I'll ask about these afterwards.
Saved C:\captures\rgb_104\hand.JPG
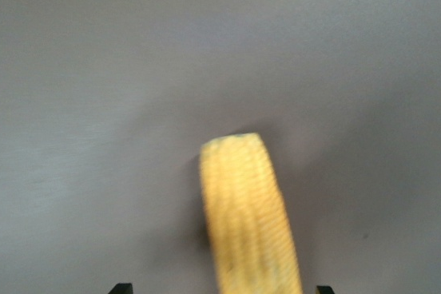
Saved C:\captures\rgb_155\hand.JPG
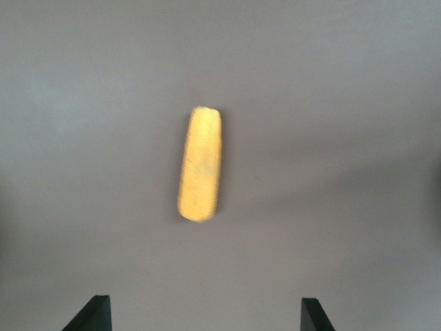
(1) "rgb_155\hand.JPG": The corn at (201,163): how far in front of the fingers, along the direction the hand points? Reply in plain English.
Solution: The fingertips would draw even with the corn at (201,163) after a forward move of 277 millimetres.
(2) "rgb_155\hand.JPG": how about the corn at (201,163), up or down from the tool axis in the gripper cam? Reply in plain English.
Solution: Seen from the hand camera, aiming at the corn at (201,163) calls for a shift up.
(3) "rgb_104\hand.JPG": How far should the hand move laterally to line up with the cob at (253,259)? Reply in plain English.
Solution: To line the gripper up with the cob at (253,259), it needs to move 15 millimetres to the right.
